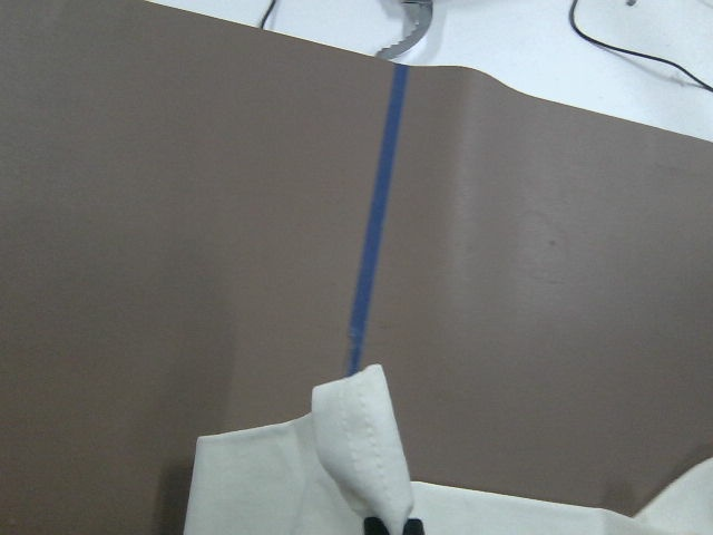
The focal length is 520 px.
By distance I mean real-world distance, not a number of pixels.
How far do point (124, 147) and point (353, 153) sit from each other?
0.142 m

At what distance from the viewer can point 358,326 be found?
30.4 cm

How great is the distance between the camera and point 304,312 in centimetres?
30.2

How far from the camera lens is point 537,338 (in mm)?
323

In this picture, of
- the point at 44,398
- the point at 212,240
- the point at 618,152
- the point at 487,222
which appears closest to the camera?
the point at 44,398

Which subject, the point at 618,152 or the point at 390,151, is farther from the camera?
the point at 618,152

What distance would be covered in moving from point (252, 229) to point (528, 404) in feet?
0.640

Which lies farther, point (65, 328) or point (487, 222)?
point (487, 222)

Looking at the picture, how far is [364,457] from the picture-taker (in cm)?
16.1

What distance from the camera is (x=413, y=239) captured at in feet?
1.083

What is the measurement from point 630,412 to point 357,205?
0.212 metres

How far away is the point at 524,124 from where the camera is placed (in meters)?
0.378

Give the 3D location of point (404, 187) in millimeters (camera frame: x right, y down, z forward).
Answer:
(32, -55, 341)

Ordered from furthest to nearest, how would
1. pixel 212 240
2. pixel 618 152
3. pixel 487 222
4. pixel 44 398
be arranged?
pixel 618 152, pixel 487 222, pixel 212 240, pixel 44 398

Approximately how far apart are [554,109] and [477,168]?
8.8cm

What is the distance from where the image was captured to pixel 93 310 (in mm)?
281

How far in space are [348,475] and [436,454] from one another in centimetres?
14.0

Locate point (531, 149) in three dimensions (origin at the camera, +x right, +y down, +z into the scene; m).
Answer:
(0.125, -0.086, 0.371)

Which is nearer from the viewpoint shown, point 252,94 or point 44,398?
point 44,398

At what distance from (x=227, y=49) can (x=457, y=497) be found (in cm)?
31.6

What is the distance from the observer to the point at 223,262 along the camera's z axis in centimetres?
30.3

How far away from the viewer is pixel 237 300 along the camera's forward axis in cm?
29.7

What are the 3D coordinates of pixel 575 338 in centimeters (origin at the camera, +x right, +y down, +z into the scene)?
(13.8, 4.3, 32.7)
